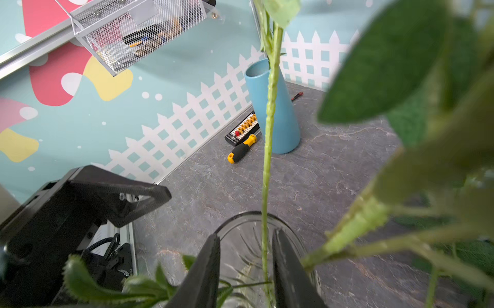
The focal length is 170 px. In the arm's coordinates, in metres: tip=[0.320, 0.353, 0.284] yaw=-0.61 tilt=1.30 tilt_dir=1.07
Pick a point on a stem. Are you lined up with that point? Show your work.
Stem: pixel (434, 274)
Where the gripper would land if lowered vertically: below the picture
Error right in the picture ≈ 0.184 m
Error up in the picture ≈ 0.031 m
Picture right, in the arm's axes = (cos(yaw), sin(yaw)) = (cos(-0.61), sin(-0.61)) = (0.820, -0.573)
Picture up, in the arm's axes = (-sin(yaw), cos(yaw)) = (0.573, 0.820)
Move = error right × picture right + error up × picture up = 0.184 × (0.820, -0.573) + 0.031 × (0.573, 0.820) = (0.169, -0.080) m
New position = tip + move = (0.320, 0.353) + (0.169, -0.080) = (0.489, 0.273) m
Length of the move = √(0.169² + (-0.080)²) = 0.187 m
Lined up (within 0.02 m)? 0.187 ≥ 0.02, so no
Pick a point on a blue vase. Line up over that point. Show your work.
Blue vase: pixel (285, 130)
Where the gripper would land if lowered vertically: below the picture
Error right in the picture ≈ 0.039 m
Error up in the picture ≈ 0.302 m
Picture right, in the arm's axes = (cos(yaw), sin(yaw)) = (cos(-0.61), sin(-0.61)) = (0.820, -0.573)
Picture up, in the arm's axes = (-sin(yaw), cos(yaw)) = (0.573, 0.820)
Move = error right × picture right + error up × picture up = 0.039 × (0.820, -0.573) + 0.302 × (0.573, 0.820) = (0.205, 0.225) m
New position = tip + move = (0.320, 0.353) + (0.205, 0.225) = (0.525, 0.578) m
Length of the move = √(0.205² + 0.225²) = 0.304 m
Lined up to begin with (within 0.02 m)? 0.304 ≥ 0.02, so no
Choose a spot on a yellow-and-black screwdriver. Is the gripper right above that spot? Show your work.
Yellow-and-black screwdriver: pixel (242, 148)
Where the gripper would land if lowered vertically: below the picture
Error right in the picture ≈ -0.092 m
Error up in the picture ≈ 0.339 m
Picture right, in the arm's axes = (cos(yaw), sin(yaw)) = (cos(-0.61), sin(-0.61)) = (0.820, -0.573)
Picture up, in the arm's axes = (-sin(yaw), cos(yaw)) = (0.573, 0.820)
Move = error right × picture right + error up × picture up = -0.092 × (0.820, -0.573) + 0.339 × (0.573, 0.820) = (0.119, 0.331) m
New position = tip + move = (0.320, 0.353) + (0.119, 0.331) = (0.439, 0.684) m
Length of the move = √(0.119² + 0.331²) = 0.352 m
Lined up (within 0.02 m)? 0.352 ≥ 0.02, so no
